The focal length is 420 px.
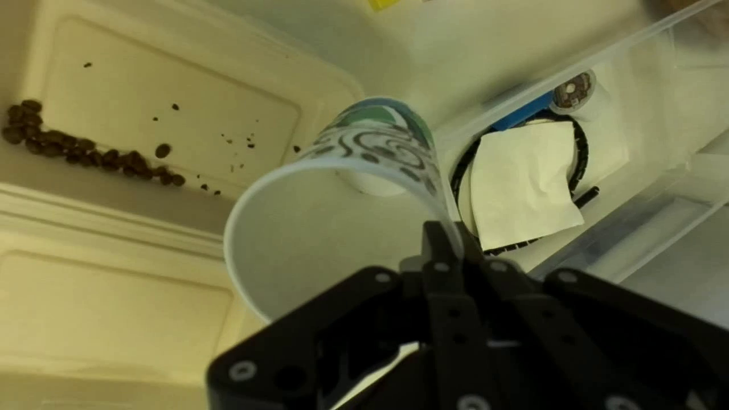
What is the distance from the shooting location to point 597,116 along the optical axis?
0.44 m

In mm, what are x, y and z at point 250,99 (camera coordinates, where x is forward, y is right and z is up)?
(319, -90, 82)

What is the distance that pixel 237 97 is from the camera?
12.43 inches

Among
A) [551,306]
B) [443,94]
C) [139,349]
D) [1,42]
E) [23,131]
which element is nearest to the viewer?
[551,306]

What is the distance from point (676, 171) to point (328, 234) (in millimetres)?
546

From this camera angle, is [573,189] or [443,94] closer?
[443,94]

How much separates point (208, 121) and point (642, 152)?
50.1cm

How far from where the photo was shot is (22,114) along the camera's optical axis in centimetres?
27.5

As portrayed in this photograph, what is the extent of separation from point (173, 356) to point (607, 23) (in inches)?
21.44

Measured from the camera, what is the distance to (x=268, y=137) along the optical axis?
334 millimetres

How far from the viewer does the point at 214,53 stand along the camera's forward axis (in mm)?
295

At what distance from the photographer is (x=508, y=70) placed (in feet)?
1.38

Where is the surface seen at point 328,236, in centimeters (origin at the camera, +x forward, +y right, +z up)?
(21.1, -2.0, -1.5)

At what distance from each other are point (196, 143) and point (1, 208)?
0.408 feet

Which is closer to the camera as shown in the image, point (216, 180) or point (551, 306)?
point (551, 306)

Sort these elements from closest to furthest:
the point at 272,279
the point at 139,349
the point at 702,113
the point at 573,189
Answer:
the point at 272,279 < the point at 139,349 < the point at 573,189 < the point at 702,113

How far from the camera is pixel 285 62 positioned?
28.4cm

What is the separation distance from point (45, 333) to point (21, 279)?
4.5cm

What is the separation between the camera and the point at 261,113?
325 mm

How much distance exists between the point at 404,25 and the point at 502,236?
228 millimetres

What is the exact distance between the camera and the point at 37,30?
0.26 m

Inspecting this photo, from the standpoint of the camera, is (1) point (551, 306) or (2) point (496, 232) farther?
(2) point (496, 232)

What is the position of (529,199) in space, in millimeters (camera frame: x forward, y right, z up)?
(448, 174, 8)
